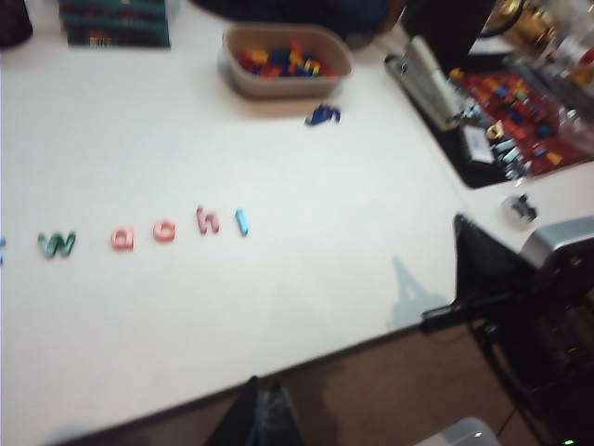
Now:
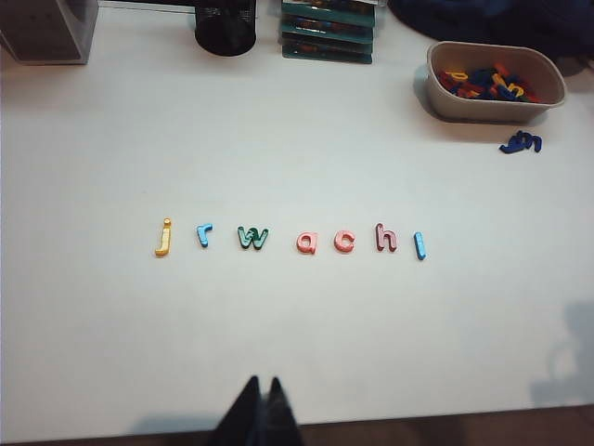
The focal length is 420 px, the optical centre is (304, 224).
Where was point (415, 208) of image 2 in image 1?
[233, 187]
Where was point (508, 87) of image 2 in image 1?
[305, 64]
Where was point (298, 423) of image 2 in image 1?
[135, 422]
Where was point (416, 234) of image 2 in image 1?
[237, 211]
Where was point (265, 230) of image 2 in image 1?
[72, 235]
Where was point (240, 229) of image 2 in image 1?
[41, 237]
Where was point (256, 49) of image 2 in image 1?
[35, 40]
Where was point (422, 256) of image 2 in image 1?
[245, 232]
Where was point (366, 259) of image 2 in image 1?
[189, 245]
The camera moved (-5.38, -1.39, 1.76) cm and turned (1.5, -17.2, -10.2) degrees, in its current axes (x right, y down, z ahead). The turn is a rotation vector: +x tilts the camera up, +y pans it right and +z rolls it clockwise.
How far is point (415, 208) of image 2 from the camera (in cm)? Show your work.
Match in image 1: (233, 187)
Lens distortion: small
Corrected for the turn = (233, 187) rotated by (-1.5, 17.2, 10.2) degrees = (366, 198)
Shift in x = 366 - 415 = -49 px
Pixels from centre = 366 - 304 = 62 px
Depth = (focal length * move right - pixels from centre * move ahead) / shift = (420 * (-5.38) - 62 * 1.76) / (-49) = (-2259.6 - 109.12) / (-49) = -2368.72 / (-49) = 48.3 cm
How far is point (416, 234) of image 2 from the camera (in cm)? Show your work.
Match in image 1: (237, 211)
Lens distortion: small
Corrected for the turn = (237, 211) rotated by (-1.5, 17.2, 10.2) degrees = (366, 222)
Shift in x = 366 - 416 = -50 px
Pixels from centre = 366 - 304 = 62 px
Depth = (focal length * move right - pixels from centre * move ahead) / shift = (420 * (-5.38) - 62 * 1.76) / (-50) = (-2259.6 - 109.12) / (-50) = -2368.72 / (-50) = 47.4 cm
